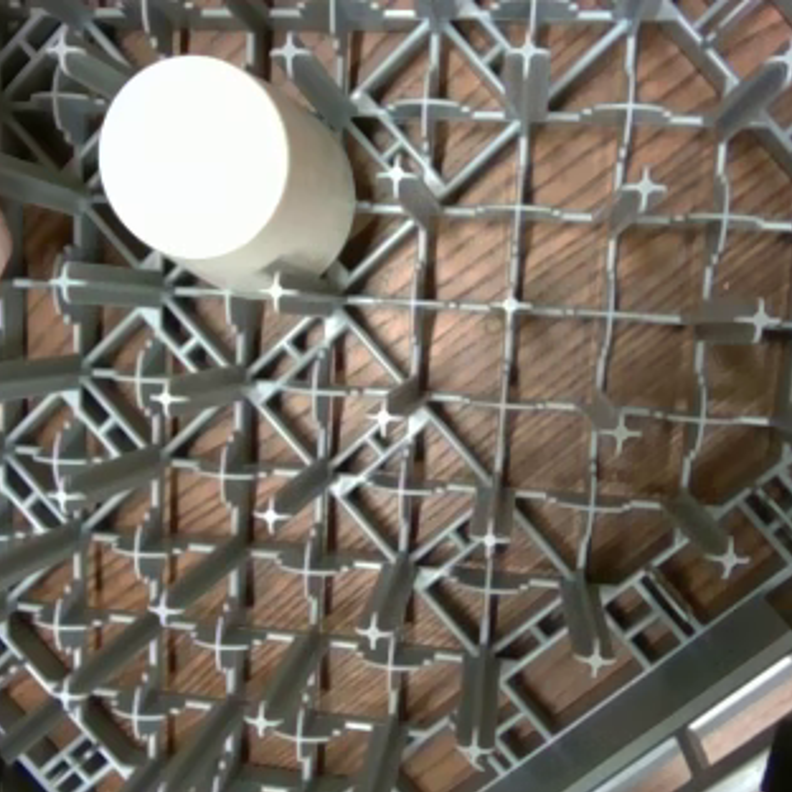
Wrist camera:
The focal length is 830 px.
Looking at the white cup near (227, 178), how wide is it?
=> 5.7 cm
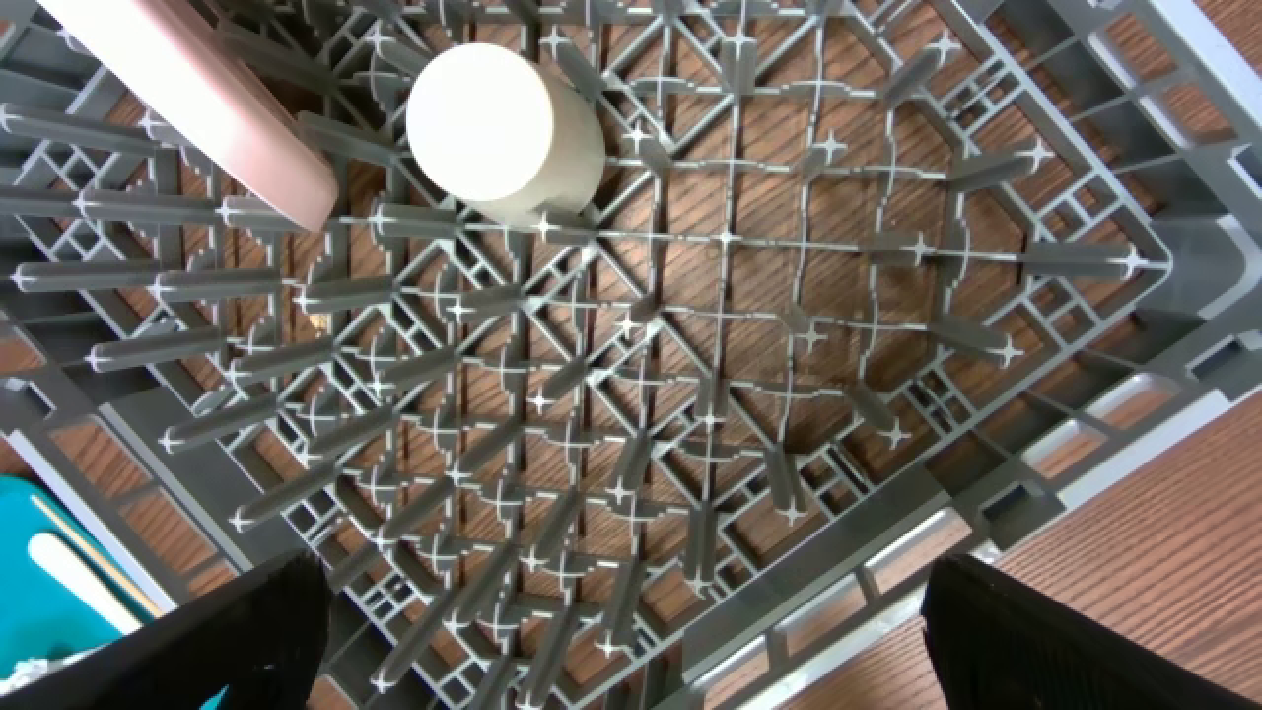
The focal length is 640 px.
Looking at the small white cup near (505, 139), how wide is it?
=> 5.7 cm
